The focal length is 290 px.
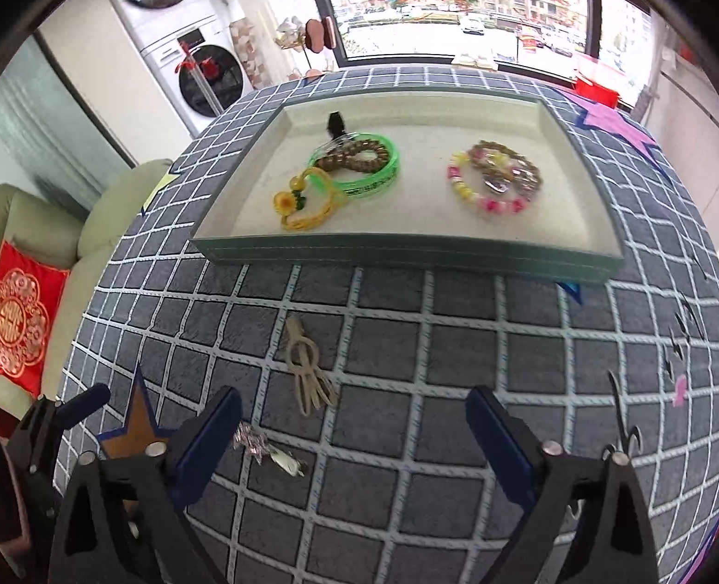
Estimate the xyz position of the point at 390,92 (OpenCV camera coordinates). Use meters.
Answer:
(0.033, -0.208, 0.241)

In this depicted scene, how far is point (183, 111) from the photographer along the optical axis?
1.025m

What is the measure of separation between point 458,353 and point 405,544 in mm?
103

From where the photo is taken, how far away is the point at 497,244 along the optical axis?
0.128 metres

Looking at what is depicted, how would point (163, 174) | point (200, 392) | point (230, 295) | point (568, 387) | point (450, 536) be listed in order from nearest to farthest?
point (450, 536) → point (568, 387) → point (200, 392) → point (230, 295) → point (163, 174)

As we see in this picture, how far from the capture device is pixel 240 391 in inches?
5.93

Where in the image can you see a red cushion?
(19, 319)

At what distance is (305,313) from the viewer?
0.548ft

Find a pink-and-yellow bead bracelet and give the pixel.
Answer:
(495, 180)

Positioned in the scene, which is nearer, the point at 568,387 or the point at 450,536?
the point at 450,536

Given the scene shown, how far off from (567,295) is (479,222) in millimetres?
74

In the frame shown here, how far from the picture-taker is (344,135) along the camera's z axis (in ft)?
0.731

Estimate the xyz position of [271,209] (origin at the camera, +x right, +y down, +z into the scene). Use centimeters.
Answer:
(-7.1, -6.8, 21.9)

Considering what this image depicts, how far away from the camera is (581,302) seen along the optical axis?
0.443 feet

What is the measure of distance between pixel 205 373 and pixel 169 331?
58 mm

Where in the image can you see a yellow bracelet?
(310,208)

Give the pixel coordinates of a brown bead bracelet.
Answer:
(356,155)

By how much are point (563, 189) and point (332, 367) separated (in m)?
0.223

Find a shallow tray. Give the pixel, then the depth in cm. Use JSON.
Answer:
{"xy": [407, 256], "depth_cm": 15.5}

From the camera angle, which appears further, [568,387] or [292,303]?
[292,303]

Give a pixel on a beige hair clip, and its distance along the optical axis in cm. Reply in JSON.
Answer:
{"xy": [307, 369], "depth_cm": 14.6}

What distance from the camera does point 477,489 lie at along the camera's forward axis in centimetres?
10.3

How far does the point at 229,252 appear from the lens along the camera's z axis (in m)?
0.183
